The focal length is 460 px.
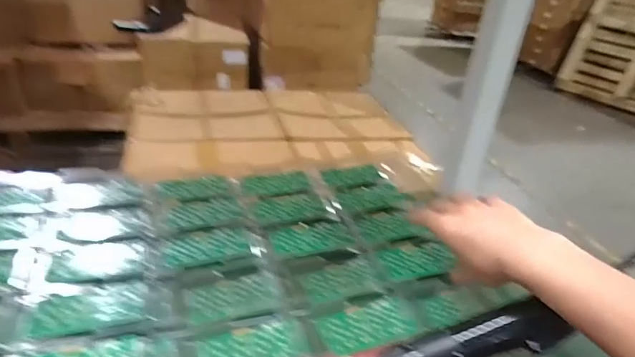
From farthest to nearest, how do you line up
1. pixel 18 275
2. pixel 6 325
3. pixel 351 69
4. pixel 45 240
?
pixel 351 69 → pixel 45 240 → pixel 18 275 → pixel 6 325

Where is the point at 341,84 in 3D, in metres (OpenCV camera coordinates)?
(0.132, -0.504, 2.461)

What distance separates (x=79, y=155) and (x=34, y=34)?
585 millimetres

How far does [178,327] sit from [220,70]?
6.590ft

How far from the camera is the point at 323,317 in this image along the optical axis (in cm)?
45.4

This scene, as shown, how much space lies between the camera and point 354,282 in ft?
1.645

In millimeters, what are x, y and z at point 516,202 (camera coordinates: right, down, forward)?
(1135, 137, 2591)

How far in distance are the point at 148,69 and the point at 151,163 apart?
0.806 metres

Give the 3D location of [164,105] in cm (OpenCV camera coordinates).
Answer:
(-63.0, -29.9, 188.7)

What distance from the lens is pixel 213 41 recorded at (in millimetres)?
2203

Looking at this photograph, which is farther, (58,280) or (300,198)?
(300,198)

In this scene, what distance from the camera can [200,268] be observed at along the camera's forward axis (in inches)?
19.25

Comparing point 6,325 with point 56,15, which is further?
point 56,15

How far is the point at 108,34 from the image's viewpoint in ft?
7.301

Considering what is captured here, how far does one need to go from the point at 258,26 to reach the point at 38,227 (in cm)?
224.5

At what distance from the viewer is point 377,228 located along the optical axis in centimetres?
58.0

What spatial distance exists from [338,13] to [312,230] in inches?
75.48

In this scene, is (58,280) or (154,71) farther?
(154,71)

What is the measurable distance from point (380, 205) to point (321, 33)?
184.6 cm

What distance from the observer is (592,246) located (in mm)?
2087

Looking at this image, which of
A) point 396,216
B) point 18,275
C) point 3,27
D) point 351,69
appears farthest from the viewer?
point 351,69

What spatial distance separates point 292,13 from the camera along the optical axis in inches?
88.41

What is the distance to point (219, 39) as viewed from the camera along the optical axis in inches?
87.32
